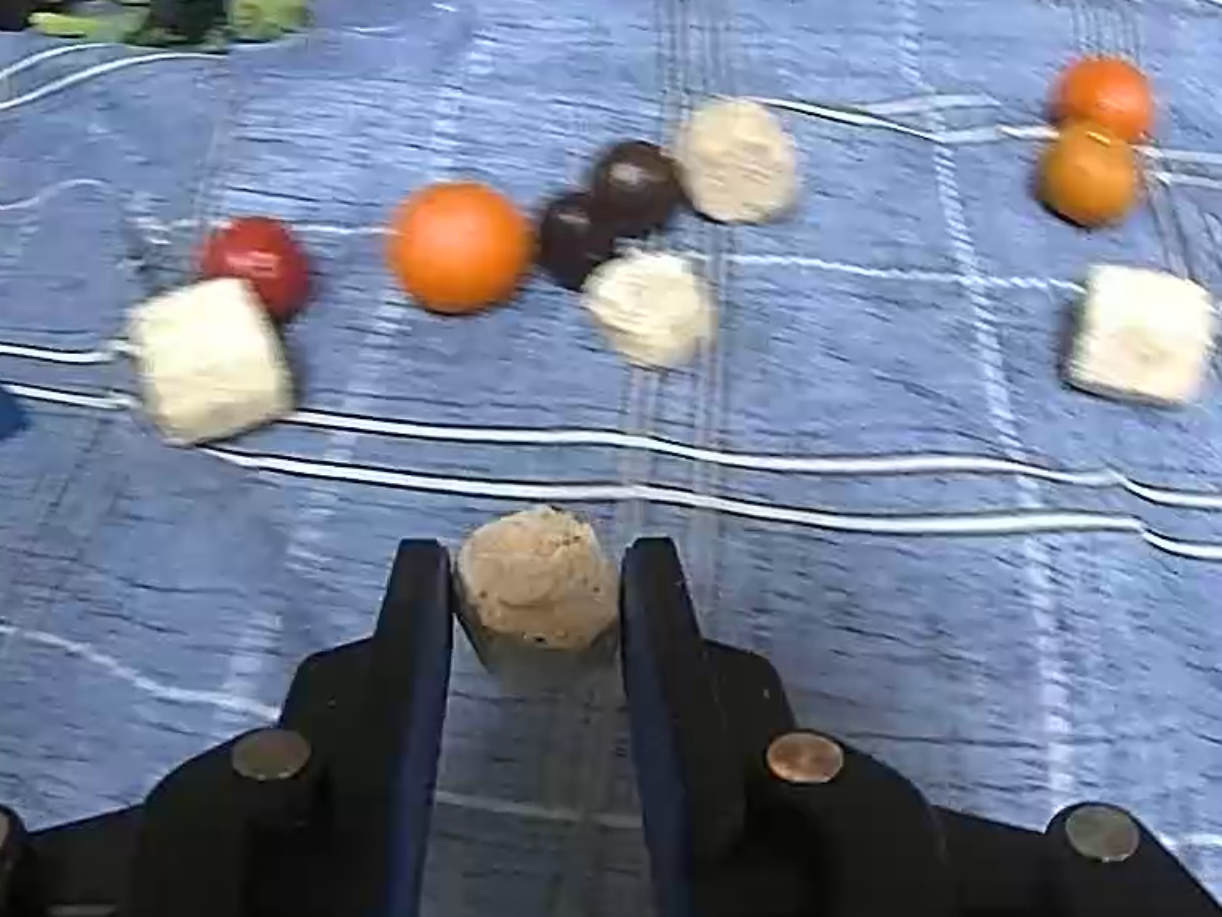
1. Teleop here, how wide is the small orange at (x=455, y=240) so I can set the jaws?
I'd say 1.5 inches.
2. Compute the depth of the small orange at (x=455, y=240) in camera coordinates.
The small orange at (x=455, y=240) sits about 9.7 inches away.
